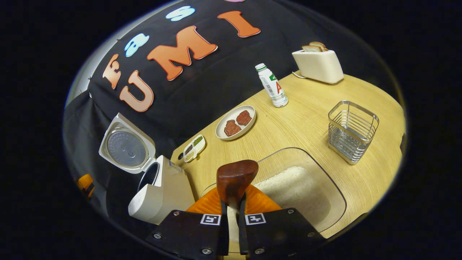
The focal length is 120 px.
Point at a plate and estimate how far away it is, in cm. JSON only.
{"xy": [230, 116], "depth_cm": 62.0}
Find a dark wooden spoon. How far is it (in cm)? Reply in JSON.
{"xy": [236, 173], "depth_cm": 8.1}
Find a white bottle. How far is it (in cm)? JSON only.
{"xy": [270, 82], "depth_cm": 37.1}
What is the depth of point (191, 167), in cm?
53.6
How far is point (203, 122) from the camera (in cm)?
86.9
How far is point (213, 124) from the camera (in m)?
0.75
